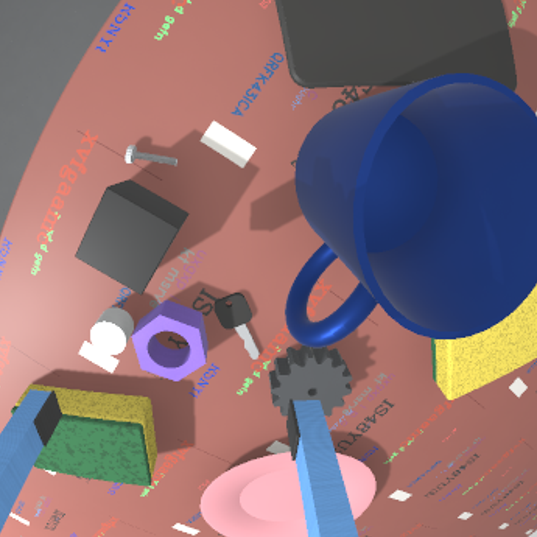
For the TCP to aim directly at the mug, the required in-plane correction is 135 mm right and 66 mm up.
From the fingertips, the distance to the key comes to 89 mm.
The camera's distance to the nut comes out to 211 mm.
The gap between the jaw tips and the sponge @ (100, 436) is about 112 mm.
The range from the camera to the mug is 175 mm.
The bolt is located 121 mm from the end effector's fingertips.
The gripper's remaining advance to be level with the block @ (129, 234) is 51 mm.
For alignment with the cap, the direction of travel is left.
